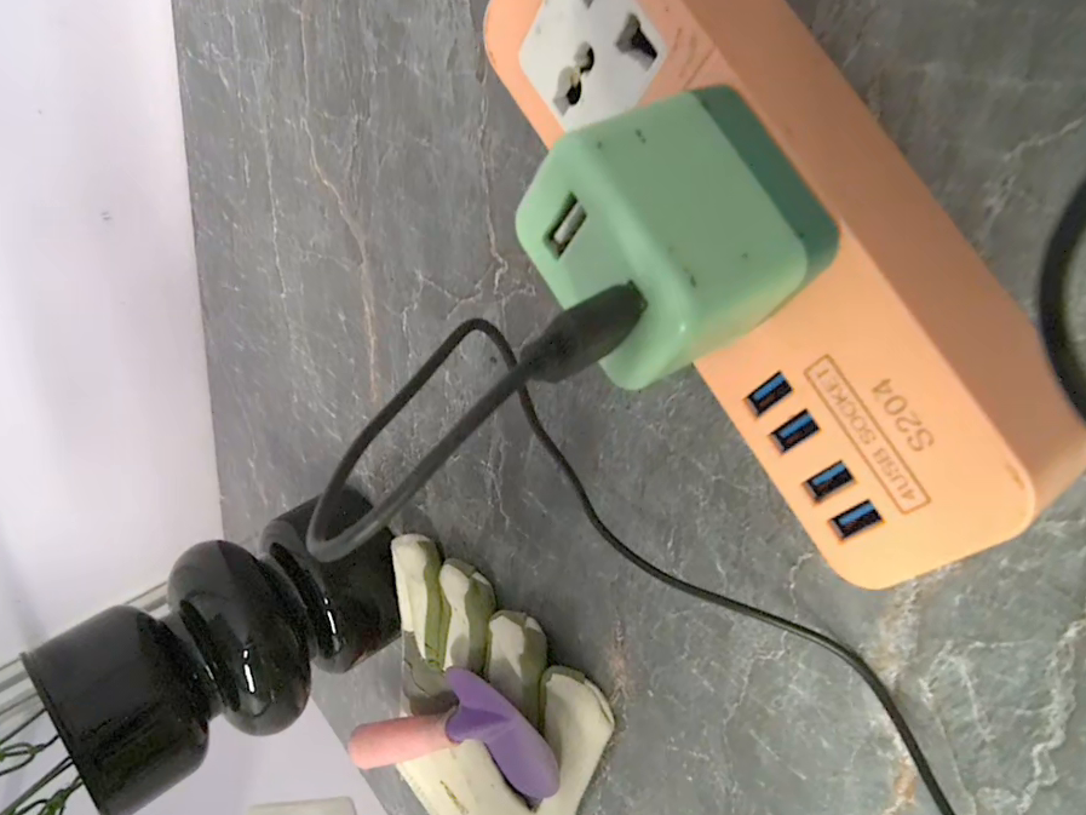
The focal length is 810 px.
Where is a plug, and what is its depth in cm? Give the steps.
Position in the image: (672, 204)
Edge pixels: (557, 301), (781, 150)
Span in pixels = √((781 - 557)² + (301 - 150)²) = 270 px
Physical span ≈ 4.9 cm
Depth = focal length × physical span / span in pixels = 810 × 4.9 / 270 = 14.7 cm
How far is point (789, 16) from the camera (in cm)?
17.0
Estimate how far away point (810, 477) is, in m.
0.180
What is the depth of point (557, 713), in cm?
35.2
